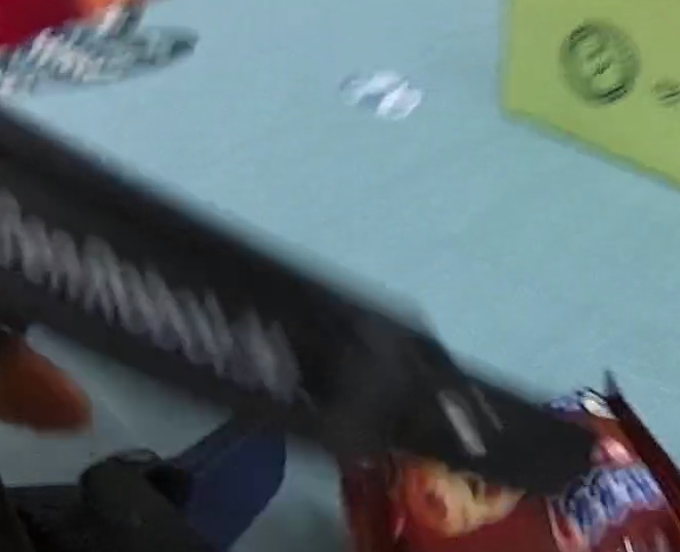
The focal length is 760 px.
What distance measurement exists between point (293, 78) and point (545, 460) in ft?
1.096

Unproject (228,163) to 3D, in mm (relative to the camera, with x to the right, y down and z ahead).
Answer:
(-50, -49, 337)

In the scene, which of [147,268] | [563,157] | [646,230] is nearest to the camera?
[147,268]

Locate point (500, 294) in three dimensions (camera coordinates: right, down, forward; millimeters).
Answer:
(54, 6, 254)

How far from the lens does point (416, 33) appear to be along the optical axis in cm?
45.1

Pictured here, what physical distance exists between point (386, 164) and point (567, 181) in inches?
3.05

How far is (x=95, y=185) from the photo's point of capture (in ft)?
0.245

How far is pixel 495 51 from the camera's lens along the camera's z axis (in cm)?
42.4

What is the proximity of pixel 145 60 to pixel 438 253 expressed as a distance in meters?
0.262

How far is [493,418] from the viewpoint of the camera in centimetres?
10.0

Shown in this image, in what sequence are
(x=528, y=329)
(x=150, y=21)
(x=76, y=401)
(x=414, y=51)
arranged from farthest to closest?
1. (x=150, y=21)
2. (x=414, y=51)
3. (x=528, y=329)
4. (x=76, y=401)

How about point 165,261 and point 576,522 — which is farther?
point 576,522

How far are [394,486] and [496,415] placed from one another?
70mm

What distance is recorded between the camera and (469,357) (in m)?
0.231

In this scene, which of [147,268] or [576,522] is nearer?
[147,268]

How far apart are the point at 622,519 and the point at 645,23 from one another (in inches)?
8.14

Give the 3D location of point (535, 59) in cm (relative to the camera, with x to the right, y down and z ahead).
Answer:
(8.6, -9.8, 32.8)

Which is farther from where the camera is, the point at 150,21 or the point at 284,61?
the point at 150,21

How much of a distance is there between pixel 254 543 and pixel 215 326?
0.123 metres

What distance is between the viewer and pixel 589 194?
296 mm

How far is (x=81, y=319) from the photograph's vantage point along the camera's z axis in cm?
7.5

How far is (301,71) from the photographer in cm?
41.4

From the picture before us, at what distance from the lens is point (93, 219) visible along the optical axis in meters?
0.076
